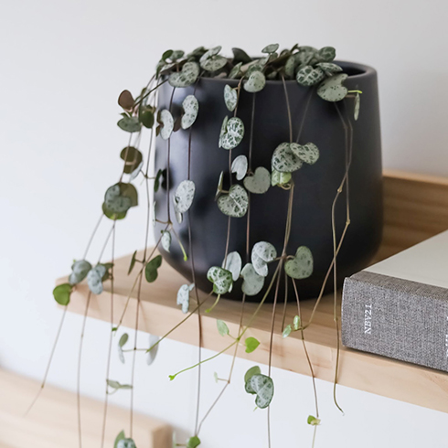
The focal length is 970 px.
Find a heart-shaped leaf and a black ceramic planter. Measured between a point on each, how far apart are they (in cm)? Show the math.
Heart-shaped leaf: at (119, 200), depth ≈ 60.9 cm
Black ceramic planter: at (277, 199), depth ≈ 57.5 cm
Offset across the image ≈ 9.8 cm
Depth offset = 60.9 - 57.5 = 3.4 cm
Total distance = sqrt(offset across the image^2 + depth offset^2) = sqrt(9.8^2 + 3.4^2) = 10.4 cm
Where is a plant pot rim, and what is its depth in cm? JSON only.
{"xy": [344, 64], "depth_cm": 64.1}
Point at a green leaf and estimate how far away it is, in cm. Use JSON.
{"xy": [189, 112], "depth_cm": 57.4}
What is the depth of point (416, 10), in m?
0.698
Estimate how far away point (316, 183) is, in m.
0.578
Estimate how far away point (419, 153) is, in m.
0.718
